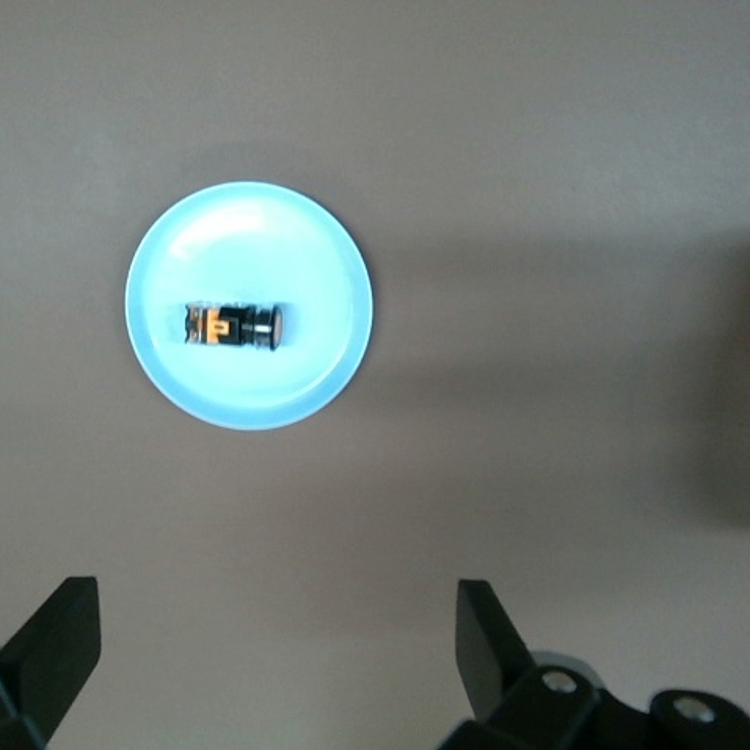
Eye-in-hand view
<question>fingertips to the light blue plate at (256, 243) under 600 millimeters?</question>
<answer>Yes.</answer>
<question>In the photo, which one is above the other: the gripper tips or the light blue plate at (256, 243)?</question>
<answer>The light blue plate at (256, 243).</answer>
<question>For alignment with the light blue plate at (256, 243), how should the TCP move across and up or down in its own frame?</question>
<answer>35 millimeters left; 140 millimeters up.</answer>
